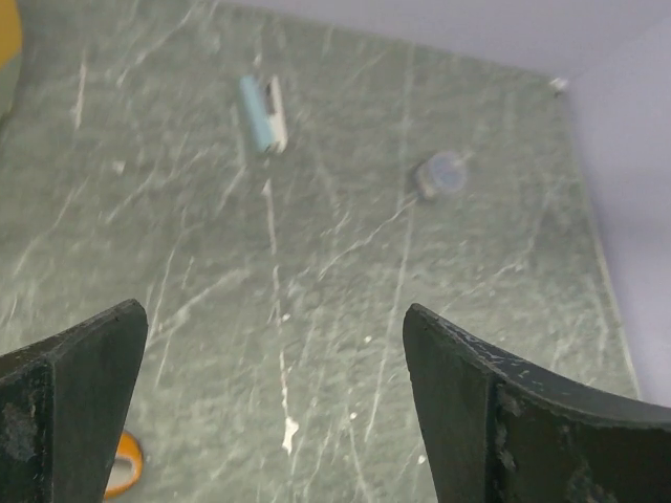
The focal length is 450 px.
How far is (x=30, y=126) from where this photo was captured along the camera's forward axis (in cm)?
46.5

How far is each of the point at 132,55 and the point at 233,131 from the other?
0.508 ft

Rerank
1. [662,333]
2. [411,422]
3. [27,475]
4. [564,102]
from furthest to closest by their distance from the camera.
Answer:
[564,102] → [662,333] → [411,422] → [27,475]

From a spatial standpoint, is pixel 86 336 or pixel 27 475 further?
pixel 86 336

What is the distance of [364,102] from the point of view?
2.258 feet

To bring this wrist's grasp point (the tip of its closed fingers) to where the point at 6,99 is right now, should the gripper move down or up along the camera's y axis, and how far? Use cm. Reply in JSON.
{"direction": "up", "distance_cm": 17.0}

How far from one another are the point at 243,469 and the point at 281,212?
0.991ft

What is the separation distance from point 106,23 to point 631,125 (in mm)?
863

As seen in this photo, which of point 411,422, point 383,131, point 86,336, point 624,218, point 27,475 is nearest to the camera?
point 27,475

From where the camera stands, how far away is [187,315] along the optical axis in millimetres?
486

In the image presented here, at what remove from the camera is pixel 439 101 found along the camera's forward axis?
76.2 centimetres

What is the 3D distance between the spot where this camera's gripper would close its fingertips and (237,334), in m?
0.378

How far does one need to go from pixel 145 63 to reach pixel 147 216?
0.670 ft

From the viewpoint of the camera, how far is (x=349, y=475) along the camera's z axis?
0.520 metres

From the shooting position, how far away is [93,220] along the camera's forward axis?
0.468 metres

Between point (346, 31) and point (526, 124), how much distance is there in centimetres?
36.9

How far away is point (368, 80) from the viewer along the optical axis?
70.5cm

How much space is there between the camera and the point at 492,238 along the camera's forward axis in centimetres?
72.6

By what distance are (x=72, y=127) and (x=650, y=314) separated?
0.921 m

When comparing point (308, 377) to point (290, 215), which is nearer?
point (308, 377)

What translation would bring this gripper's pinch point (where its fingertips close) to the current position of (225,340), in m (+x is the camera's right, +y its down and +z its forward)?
(-0.103, 0.081, 0.351)

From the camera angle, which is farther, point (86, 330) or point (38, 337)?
point (38, 337)

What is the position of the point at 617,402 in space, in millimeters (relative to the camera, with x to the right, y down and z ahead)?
(44, 24, 75)

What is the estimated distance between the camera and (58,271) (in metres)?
0.439

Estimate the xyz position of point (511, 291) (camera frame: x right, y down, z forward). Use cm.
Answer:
(26.4, 6.1, 71.3)

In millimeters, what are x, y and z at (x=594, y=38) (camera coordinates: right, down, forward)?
(449, -372, 831)

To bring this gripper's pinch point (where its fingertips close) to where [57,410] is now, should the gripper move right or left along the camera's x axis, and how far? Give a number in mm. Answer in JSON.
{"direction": "left", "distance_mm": 37}
